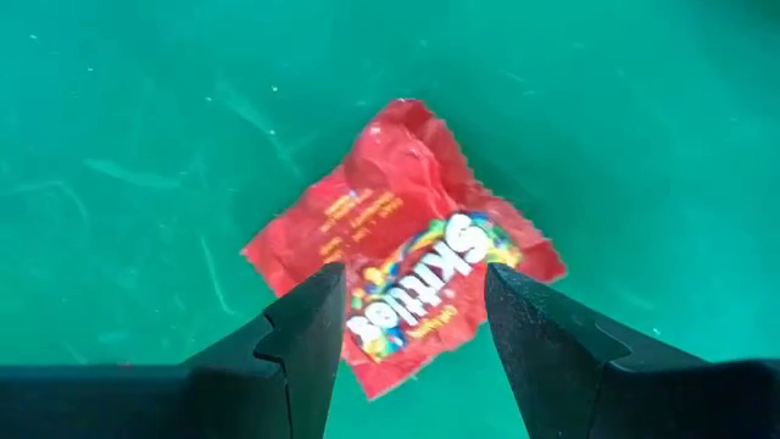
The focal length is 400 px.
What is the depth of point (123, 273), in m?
0.159
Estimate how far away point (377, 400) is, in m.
0.152
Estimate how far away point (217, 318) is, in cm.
15.6
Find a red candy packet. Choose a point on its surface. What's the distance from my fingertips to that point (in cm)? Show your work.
Where the fingertips would meet: pixel (426, 285), depth ≈ 10.9 cm
Red candy packet: pixel (399, 215), depth ≈ 12.5 cm
Ahead = object depth - fingertip depth = 12.5 - 10.9 = 1.6 cm
Right of the fingertips ≈ -0.7 cm
Down from the fingertips ≈ -1.9 cm
Straight-line distance = sqrt(ahead^2 + right^2 + down^2) = sqrt(1.6^2 + (-0.7)^2 + (-1.9)^2) = 2.6 cm
